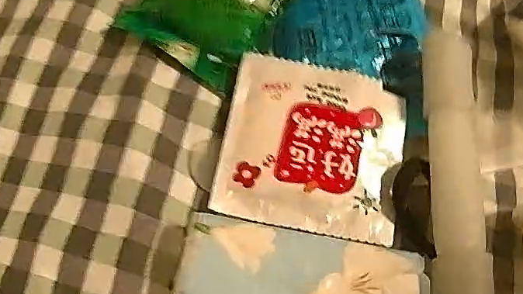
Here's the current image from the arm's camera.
Placing cropped thumbnails of the green packet at pixel (213, 8) and the blue packet at pixel (359, 15) side by side in their original left-to-right order, which would be at the left end, the blue packet at pixel (359, 15) or the green packet at pixel (213, 8)?
The green packet.

Does nudging the green packet at pixel (213, 8) on its right side, as the camera sees it, move it farther or closer, relative to the blue packet at pixel (359, 15)?
Farther.

